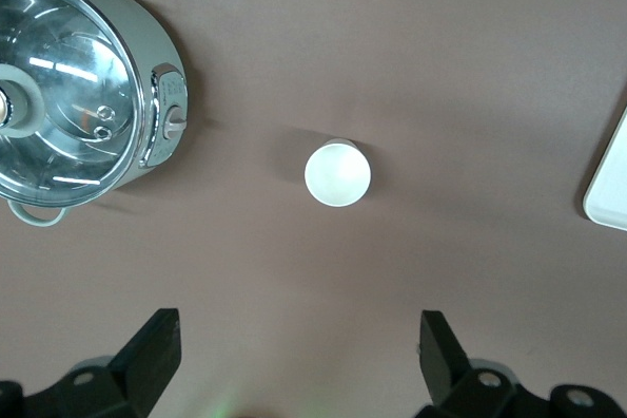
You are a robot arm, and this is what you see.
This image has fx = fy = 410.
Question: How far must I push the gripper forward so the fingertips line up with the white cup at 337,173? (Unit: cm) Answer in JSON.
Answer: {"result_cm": 32.6}

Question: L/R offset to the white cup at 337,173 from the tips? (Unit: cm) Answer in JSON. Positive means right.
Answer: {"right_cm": 2.4}

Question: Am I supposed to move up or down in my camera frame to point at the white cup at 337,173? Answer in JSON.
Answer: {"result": "up"}

